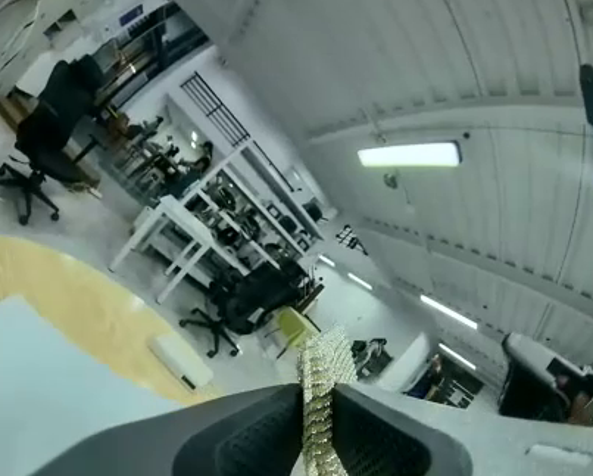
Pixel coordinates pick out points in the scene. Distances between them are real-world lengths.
Based on this photo, what's the distance between the spot at (518, 198) and the spot at (415, 90)? 1.3 m
Tell me the distance from the camera to the spot at (495, 208). 1.8 m
Give the depth of the spot at (480, 233) relative to the camera. 2.1 m
The spot at (518, 198) — depth? 1.5 m
Depth of the spot at (415, 90) from the viewer? 1.7 m
Which is closer to the camera if you compare the spot at (330, 180) and the spot at (355, 98)? The spot at (355, 98)
Estimate, in the real 3D scene, the distance from the spot at (355, 98) to the spot at (330, 180). 1.8 m
Along the viewing direction, how far away is the spot at (474, 245)? 2.3 m
